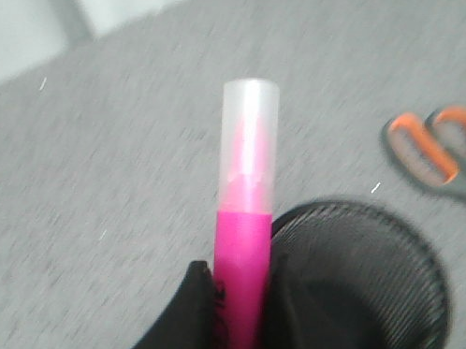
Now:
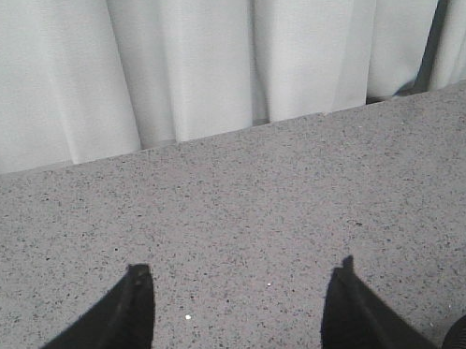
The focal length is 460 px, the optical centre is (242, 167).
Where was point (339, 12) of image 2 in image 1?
out of view
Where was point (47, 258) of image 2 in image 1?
out of view
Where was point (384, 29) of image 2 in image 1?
out of view
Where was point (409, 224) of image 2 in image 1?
hidden
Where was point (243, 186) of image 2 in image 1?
[63, 128]
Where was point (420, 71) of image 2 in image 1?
out of view
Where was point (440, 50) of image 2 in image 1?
out of view
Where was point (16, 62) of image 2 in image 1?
out of view
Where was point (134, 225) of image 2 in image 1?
out of view
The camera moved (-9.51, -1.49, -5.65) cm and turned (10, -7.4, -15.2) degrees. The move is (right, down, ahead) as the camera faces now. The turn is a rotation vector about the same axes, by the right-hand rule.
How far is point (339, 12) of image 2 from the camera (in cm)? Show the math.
In image 1: out of view, so can't triangulate
Depth: about 46.0 cm
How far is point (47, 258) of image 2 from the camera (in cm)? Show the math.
In image 1: out of view, so can't triangulate
Depth: about 39.2 cm
